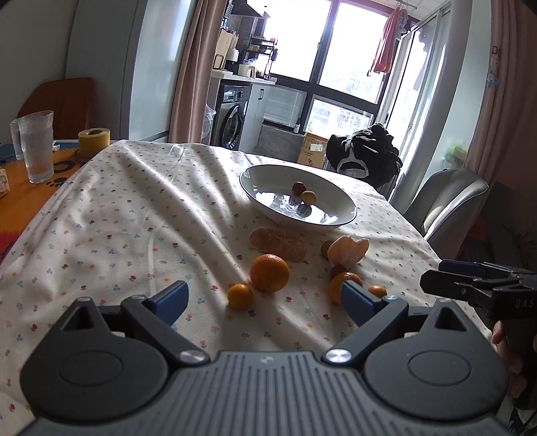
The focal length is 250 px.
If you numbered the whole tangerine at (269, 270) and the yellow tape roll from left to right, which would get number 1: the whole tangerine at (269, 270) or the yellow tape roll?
the yellow tape roll
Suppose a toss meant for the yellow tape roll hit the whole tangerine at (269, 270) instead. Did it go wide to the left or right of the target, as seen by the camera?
right
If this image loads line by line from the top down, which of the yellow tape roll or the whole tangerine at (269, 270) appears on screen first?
the yellow tape roll
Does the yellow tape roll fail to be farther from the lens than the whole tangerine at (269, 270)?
no
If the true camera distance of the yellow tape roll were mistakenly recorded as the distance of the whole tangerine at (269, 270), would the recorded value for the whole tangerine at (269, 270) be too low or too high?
too high
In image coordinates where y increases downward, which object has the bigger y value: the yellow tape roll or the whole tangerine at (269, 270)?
the whole tangerine
